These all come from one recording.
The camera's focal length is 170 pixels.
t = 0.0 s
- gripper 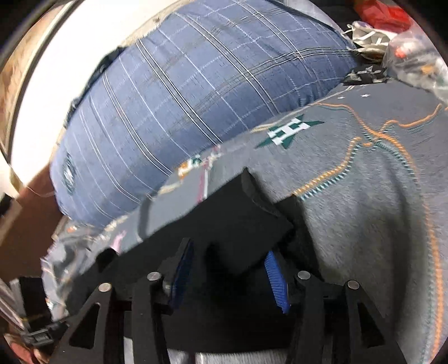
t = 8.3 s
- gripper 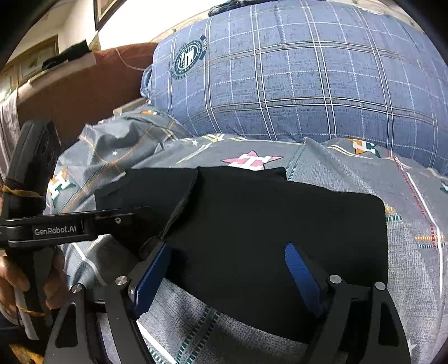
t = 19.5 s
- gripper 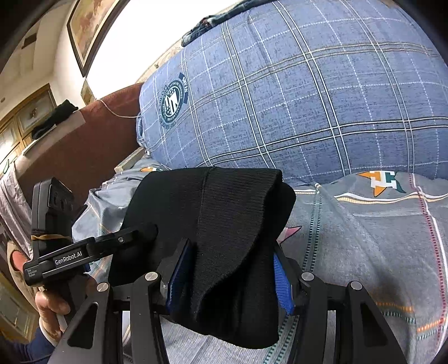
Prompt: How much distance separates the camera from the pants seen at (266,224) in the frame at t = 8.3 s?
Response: 13.3 centimeters

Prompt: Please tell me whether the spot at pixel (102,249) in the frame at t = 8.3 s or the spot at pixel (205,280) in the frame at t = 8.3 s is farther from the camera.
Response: The spot at pixel (102,249) in the frame at t = 8.3 s

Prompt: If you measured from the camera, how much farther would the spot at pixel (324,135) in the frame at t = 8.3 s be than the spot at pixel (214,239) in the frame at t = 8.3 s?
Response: 20.9 centimeters

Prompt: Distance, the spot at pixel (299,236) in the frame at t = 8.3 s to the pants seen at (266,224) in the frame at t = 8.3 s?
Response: 2.8 centimeters

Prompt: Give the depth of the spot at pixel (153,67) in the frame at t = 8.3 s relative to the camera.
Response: 49.6 centimeters

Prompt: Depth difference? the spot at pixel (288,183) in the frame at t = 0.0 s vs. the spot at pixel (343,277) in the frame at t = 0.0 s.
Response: 7.9 centimeters

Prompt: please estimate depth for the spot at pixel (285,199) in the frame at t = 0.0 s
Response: 14.5 centimeters

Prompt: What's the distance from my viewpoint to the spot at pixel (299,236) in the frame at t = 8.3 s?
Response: 11.9 centimeters

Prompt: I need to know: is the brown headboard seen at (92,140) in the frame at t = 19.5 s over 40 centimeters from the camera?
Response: Yes

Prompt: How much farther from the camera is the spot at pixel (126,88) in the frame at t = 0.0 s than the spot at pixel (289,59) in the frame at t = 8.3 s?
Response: 6.7 centimeters

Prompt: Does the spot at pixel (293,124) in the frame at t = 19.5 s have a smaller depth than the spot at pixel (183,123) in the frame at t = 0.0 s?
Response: Yes

